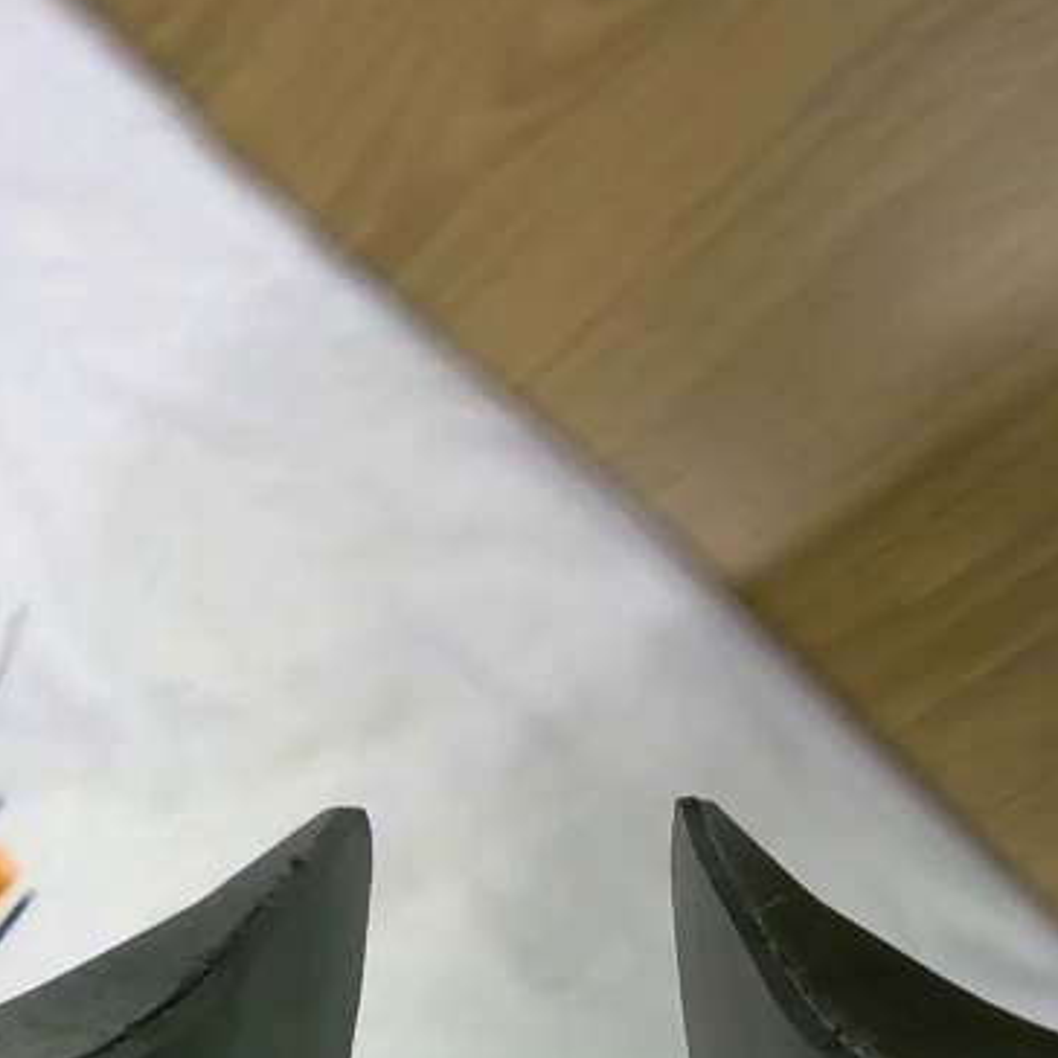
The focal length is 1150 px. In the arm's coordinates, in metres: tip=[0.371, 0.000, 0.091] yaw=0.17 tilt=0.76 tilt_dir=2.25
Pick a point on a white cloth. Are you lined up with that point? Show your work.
White cloth: pixel (59, 382)
Where the gripper would land, going straight down: (679, 715)
Error right in the picture ≈ -0.138 m
Error up in the picture ≈ 0.061 m
Picture right, in the arm's axes = (cos(yaw), sin(yaw)) = (cos(0.17), sin(0.17)) = (0.986, 0.169)
Picture up, in the arm's axes = (-sin(yaw), cos(yaw)) = (-0.169, 0.986)
Move = error right × picture right + error up × picture up = -0.138 × (0.986, 0.169) + 0.061 × (-0.169, 0.986) = (-0.146, 0.037) m
Goal = tip + move = (0.371, 0.000) + (-0.146, 0.037) = (0.225, 0.037) m
Length of the move = √((-0.146)² + 0.037²) = 0.151 m
Lined up (within 0.02 m)? 0.151 ≥ 0.02, so no
